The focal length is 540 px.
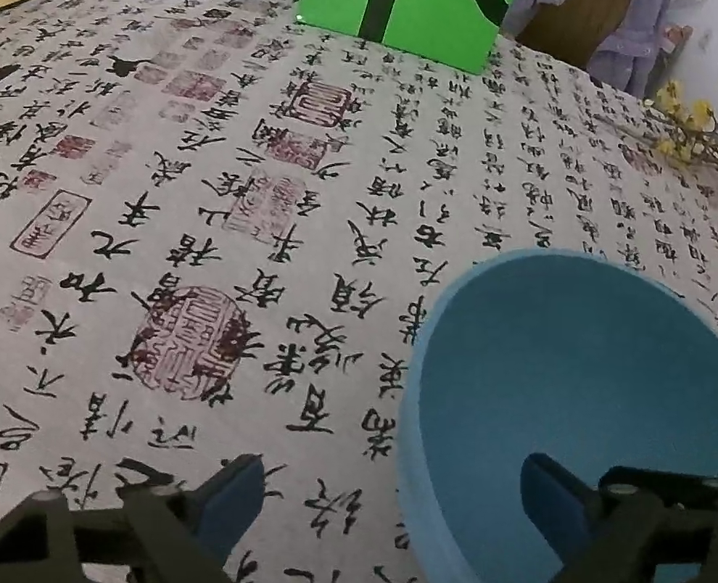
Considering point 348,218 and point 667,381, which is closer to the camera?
point 667,381

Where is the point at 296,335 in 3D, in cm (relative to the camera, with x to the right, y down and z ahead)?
(-2.6, 1.8, 22.6)

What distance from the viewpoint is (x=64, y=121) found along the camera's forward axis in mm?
288

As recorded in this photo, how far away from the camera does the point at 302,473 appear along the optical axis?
0.615 ft

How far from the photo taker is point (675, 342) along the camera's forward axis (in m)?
0.189

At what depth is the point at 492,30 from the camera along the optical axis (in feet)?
1.386

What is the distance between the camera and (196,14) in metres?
0.422

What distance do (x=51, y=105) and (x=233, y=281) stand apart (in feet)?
0.640

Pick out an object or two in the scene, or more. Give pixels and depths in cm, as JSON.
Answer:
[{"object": "blue bowl", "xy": [589, 384], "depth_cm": 20.3}]

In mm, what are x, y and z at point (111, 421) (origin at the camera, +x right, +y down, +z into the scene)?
(-92, 46, 182)

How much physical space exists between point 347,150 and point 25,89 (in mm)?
229

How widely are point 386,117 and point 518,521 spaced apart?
10.94 inches

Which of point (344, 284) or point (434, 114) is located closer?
point (344, 284)

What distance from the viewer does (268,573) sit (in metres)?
0.161

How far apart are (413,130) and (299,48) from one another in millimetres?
131

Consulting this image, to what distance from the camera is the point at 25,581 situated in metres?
0.057

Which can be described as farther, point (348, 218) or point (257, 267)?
point (348, 218)

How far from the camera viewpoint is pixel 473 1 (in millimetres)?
408
